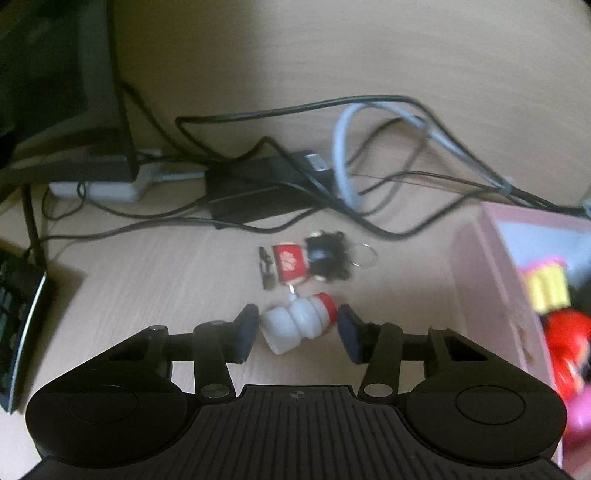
Between the surface at 71,216 and the surface at 165,40, the one closer to the camera is the surface at 165,40.
Seen from the camera, the surface at 423,28 lies at a depth of 15.5 cm.
Of the surface at 157,116 and the surface at 100,119, nearest the camera position is the surface at 100,119.
Seen from the camera, the surface at 291,57 lies at a depth of 19.4 cm.
The distance from the surface at 71,216 to the surface at 260,156 is 23.1 cm.
The depth of the surface at 260,156 is 25.2 cm.
